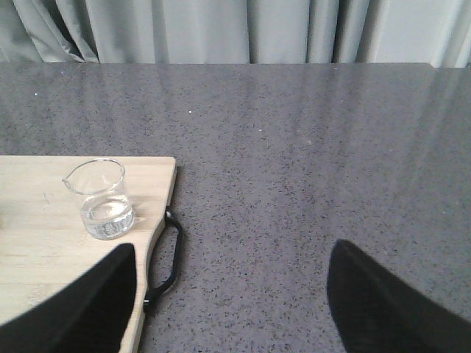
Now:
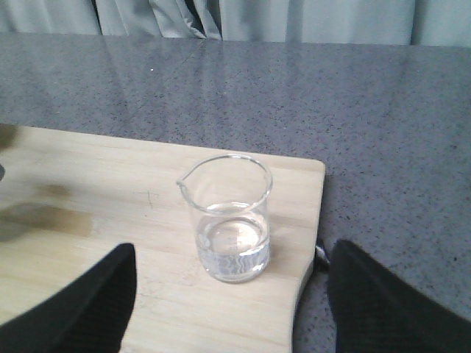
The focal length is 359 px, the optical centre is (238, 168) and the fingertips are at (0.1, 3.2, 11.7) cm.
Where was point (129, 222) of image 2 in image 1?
[32, 215]
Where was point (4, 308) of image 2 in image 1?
out of view
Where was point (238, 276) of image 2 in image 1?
[113, 235]
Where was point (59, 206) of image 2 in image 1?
out of view
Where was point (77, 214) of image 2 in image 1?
out of view
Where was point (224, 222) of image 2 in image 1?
[101, 203]
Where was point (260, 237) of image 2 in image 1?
[125, 208]
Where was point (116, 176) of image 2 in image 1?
[17, 185]
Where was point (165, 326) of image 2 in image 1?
[65, 269]
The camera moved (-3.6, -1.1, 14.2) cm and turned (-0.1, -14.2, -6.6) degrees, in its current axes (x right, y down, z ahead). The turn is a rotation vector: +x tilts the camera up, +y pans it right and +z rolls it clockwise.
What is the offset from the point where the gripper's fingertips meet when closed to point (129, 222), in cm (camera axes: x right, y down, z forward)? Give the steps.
Same point in image 1: (32, 215)
Lens distortion: small
Corrected for the turn = (32, 215) rotated by (0.1, 14.2, 6.6) degrees = (134, 193)
Disparity in y = 193 − 222 = -29 px
Pixels from centre = 193 − 168 = 25 px
Depth = (focal length × move down − pixels from centre × move ahead) / disparity = (359 × (-1.1) − 25 × 14.2) / (-29) = (-394.9 − 355) / (-29) = -749.9 / (-29) = 25.9 cm
Right of the camera = (x − centre x) × depth / focal length = (129 − 238) × 25.9 / 359 = -7.9 cm
Down from the camera = (y − centre y) × depth / focal length = (222 − 168) × 25.9 / 359 = 3.9 cm
Offset = (right, down, depth) − fingertips = (-7.9, 3.9, 25.9) − (0.1, 3.2, 11.7) = (-8.0, 0.7, 14.2) cm
Between the fingers? no
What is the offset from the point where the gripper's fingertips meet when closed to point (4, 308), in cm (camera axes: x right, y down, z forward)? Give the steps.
Same point in image 1: out of view, so can't triangulate
Estimated depth ≈ 20.3 cm
Right of the camera ≈ -13.1 cm
Down from the camera ≈ 7.8 cm
Offset = (right, down, depth) − fingertips = (-13.1, 7.8, 20.3) − (0.1, 3.2, 11.7) = (-13.2, 4.6, 8.6) cm
Between the fingers? no
